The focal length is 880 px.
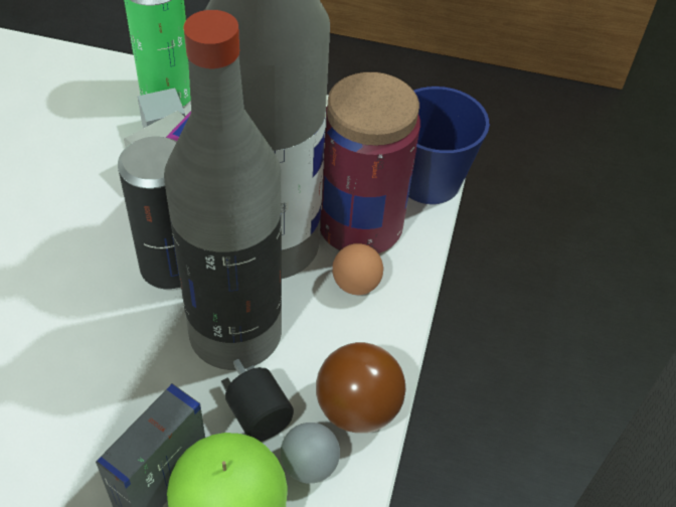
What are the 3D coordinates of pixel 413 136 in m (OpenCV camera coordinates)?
(0.058, -0.090, 0.678)

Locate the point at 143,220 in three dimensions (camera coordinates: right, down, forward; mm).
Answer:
(-148, -25, 665)

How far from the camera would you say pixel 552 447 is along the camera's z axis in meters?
1.614

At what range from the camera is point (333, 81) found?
7.261 feet

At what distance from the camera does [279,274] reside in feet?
2.098

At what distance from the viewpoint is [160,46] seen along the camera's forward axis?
31.67 inches

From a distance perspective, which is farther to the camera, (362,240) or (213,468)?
(362,240)

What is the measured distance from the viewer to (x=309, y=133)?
63.3cm

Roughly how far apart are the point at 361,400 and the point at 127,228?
288 mm

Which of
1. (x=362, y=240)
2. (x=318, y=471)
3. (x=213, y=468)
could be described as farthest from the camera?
(x=362, y=240)

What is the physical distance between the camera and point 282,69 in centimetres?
57.2

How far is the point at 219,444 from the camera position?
0.576 meters

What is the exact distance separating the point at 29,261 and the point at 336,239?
26.5cm

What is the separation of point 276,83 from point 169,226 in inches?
6.17

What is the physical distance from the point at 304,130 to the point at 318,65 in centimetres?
5.2

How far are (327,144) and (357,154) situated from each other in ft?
0.102

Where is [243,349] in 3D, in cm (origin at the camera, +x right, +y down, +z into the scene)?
(-7.2, 7.4, 67.0)

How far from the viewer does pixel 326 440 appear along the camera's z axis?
0.615m

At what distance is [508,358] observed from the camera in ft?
5.668

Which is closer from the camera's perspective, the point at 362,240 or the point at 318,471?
the point at 318,471

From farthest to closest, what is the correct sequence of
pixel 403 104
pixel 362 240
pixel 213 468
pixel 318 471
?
pixel 362 240 > pixel 403 104 > pixel 318 471 > pixel 213 468

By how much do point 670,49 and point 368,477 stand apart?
2038mm
